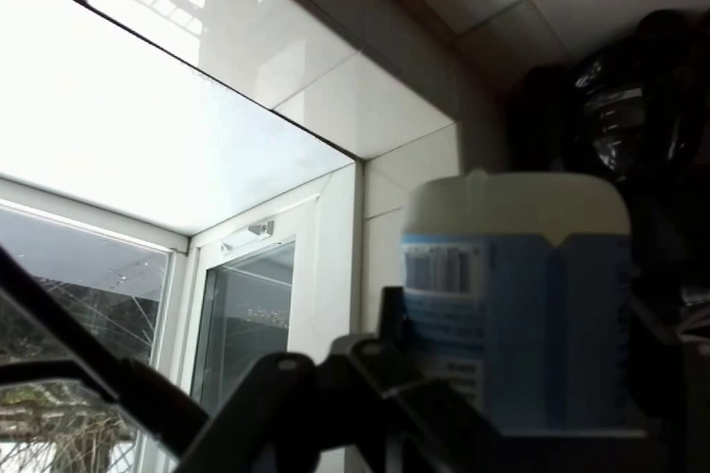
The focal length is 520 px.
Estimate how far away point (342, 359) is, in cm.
12.0
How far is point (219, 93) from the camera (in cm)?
44.2
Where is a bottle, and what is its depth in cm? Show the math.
Location: (514, 284)
Edge pixels: (407, 312), (625, 299)
Size in pixels = sqrt((625 - 407)^2 + (312 - 299)^2) = 218 px
Physical size: about 5.6 cm
Distance = focal length * physical size / size in pixels = 520 * 5.6 / 218 = 13.4 cm
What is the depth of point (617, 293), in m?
0.130
